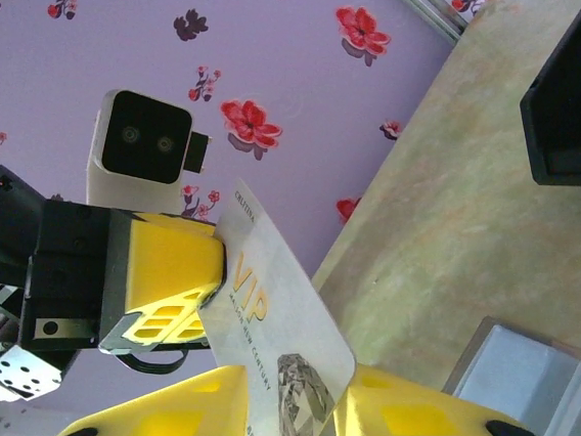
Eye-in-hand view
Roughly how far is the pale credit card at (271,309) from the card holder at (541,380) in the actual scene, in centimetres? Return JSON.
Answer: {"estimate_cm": 22.7}
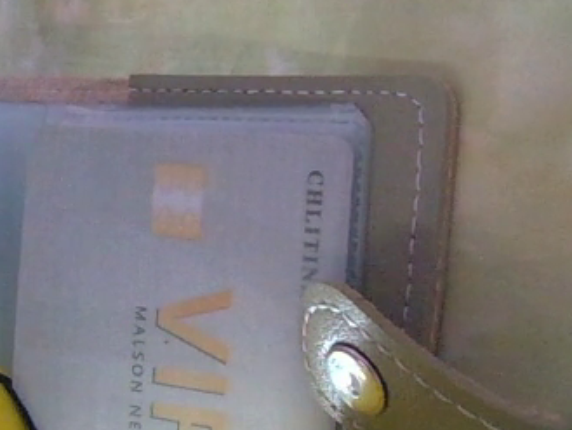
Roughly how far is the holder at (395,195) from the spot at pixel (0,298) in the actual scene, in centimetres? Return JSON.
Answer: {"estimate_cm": 7.9}
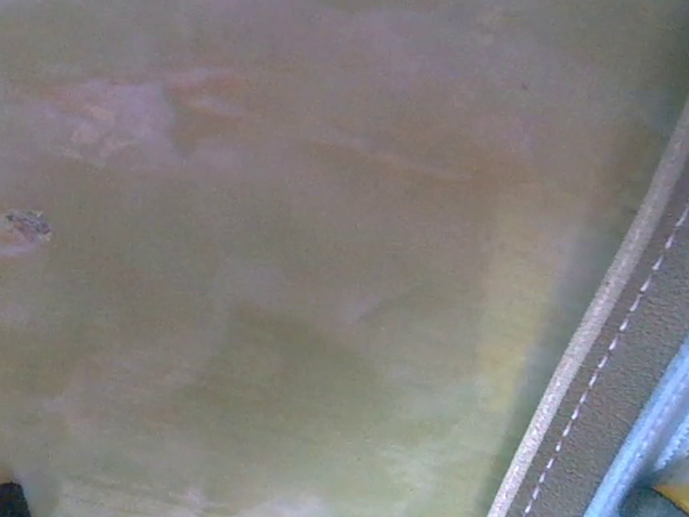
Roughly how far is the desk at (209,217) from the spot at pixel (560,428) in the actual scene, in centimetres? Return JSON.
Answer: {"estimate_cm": 5.6}
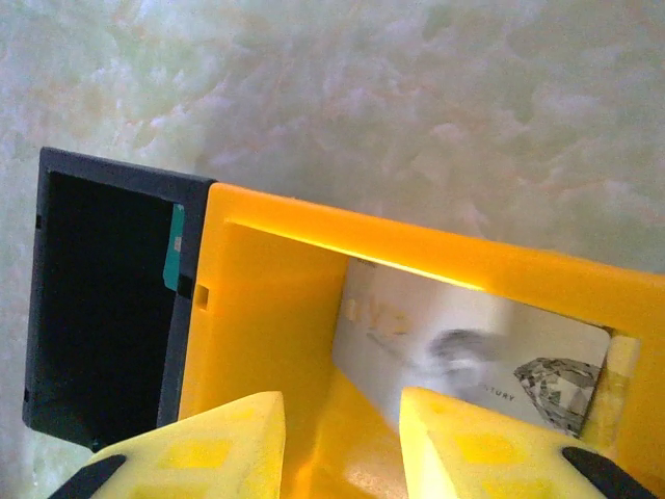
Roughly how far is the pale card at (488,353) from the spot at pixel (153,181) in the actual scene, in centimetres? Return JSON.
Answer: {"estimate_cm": 13.0}
